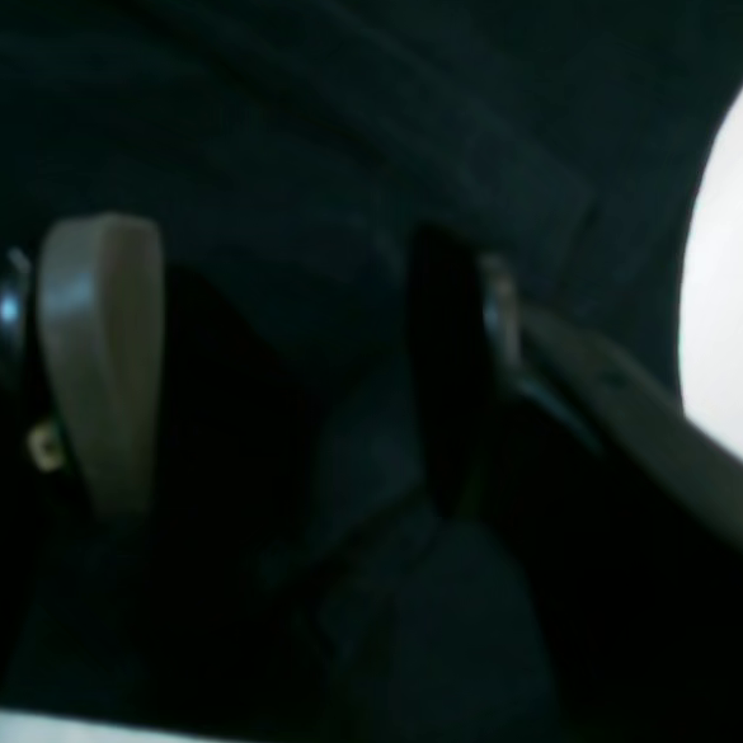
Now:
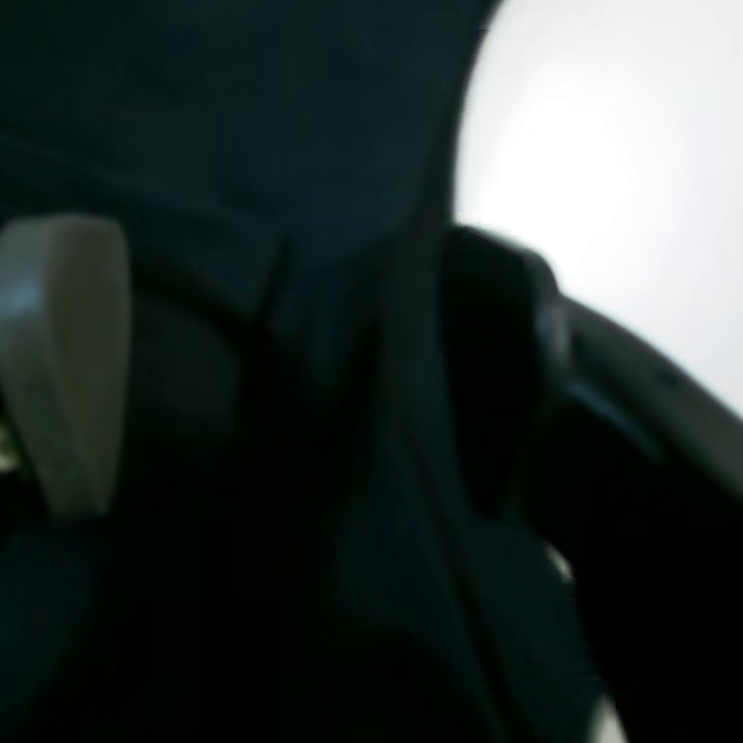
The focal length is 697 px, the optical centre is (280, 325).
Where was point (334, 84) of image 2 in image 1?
[643, 61]
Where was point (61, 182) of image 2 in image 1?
[397, 98]
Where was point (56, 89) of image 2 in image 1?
[405, 13]
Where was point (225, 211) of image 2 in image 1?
[530, 155]
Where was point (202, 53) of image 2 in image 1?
[535, 9]
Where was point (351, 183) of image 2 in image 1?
[642, 153]
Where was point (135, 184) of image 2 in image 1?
[457, 114]
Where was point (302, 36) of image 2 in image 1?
[624, 12]
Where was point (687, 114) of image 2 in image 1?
out of view
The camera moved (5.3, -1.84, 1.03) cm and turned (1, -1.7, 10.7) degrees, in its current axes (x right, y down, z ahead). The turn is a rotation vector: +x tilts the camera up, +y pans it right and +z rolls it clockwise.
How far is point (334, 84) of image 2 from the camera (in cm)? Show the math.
Same point in image 1: (643, 61)
Lens distortion: small
Corrected for the turn = (643, 61) rotated by (-1, 1.7, -10.7) degrees = (612, 6)
Disparity in x = 612 - 334 = 278 px
Pixels from centre = 612 - 280 = 332 px
Depth = (focal length × move right - pixels from centre × move ahead) / disparity = (697 × 5.3 - 332 × 1.03) / 278 = (3694.1 - 341.96) / 278 = 3352.14 / 278 = 12.1 cm
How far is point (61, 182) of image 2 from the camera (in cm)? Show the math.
Same point in image 1: (397, 98)
Lens distortion: small
Corrected for the turn = (397, 98) rotated by (-1, 1.7, -10.7) degrees = (374, 91)
Disparity in x = 374 - 61 = 313 px
Pixels from centre = 374 - 280 = 94 px
Depth = (focal length × move right - pixels from centre × move ahead) / disparity = (697 × 5.3 - 94 × 1.03) / 313 = (3694.1 - 96.82) / 313 = 3597.28 / 313 = 11.5 cm
